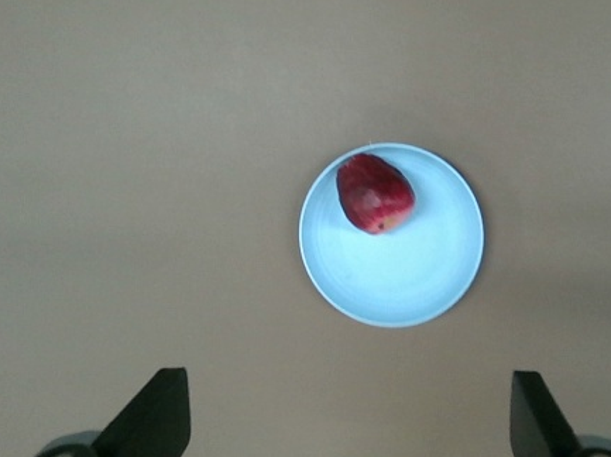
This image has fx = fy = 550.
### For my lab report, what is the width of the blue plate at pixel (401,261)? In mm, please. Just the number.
201

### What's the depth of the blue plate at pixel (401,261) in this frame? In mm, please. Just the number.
604

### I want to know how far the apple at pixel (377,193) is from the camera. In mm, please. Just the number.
525

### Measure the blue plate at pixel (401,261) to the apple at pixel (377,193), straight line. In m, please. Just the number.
0.112

